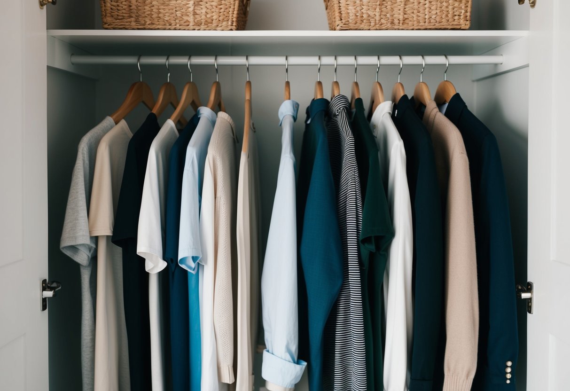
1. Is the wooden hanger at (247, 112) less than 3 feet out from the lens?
No
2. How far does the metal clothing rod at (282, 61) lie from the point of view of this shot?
About 5.2 feet from the camera.
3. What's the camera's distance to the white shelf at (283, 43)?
The depth is 5.4 feet.
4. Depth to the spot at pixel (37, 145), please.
Somewhere near 4.7 feet.
